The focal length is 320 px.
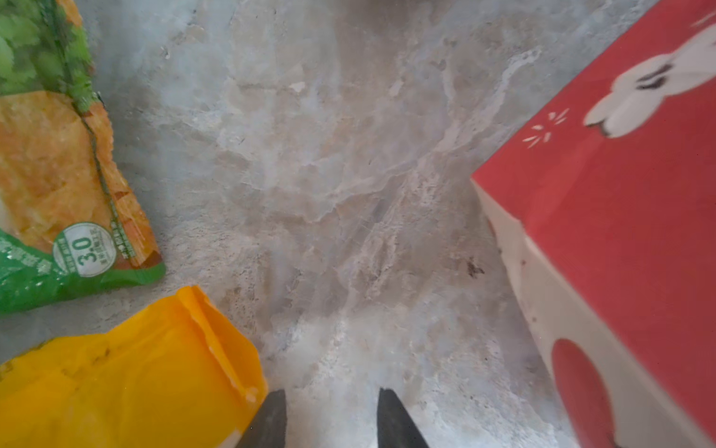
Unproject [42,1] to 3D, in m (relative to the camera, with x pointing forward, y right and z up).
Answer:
(0.121, -0.131, 0.087)

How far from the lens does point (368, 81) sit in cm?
17.5

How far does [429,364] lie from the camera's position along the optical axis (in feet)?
0.541

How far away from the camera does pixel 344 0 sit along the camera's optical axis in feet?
0.581

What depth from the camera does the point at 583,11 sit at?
0.213 m

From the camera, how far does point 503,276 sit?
179 millimetres

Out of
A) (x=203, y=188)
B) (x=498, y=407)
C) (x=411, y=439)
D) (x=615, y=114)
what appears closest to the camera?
(x=411, y=439)

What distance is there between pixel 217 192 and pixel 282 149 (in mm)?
38

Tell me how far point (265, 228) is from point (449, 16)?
0.157 metres

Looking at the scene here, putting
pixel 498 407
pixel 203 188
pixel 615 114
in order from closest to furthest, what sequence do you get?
pixel 615 114
pixel 203 188
pixel 498 407

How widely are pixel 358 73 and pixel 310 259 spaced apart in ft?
0.321

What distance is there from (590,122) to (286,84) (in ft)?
0.432

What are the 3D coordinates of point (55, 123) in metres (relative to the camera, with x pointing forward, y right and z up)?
(0.117, -0.121, 0.038)

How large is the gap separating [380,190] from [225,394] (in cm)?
11.2

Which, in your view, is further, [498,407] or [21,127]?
[498,407]

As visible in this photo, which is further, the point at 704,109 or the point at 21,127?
the point at 21,127

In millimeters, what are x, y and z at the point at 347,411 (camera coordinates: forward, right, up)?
(153, -6, -84)

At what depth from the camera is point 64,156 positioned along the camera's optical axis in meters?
0.118

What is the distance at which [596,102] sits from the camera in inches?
4.47

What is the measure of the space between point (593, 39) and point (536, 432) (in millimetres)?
220

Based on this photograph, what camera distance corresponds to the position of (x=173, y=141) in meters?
0.148

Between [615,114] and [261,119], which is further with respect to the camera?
[261,119]

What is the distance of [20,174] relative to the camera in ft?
0.354
